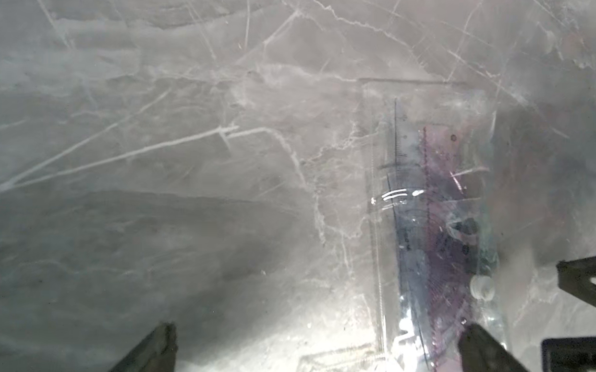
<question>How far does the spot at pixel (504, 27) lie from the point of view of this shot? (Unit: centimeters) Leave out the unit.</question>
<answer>22.7</answer>
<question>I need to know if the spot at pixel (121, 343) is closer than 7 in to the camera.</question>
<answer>yep</answer>
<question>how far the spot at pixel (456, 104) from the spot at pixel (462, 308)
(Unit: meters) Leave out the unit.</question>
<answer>0.119</answer>
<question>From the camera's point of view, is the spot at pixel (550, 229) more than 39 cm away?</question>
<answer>nope</answer>
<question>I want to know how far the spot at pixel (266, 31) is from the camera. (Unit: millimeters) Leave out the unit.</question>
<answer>167</answer>
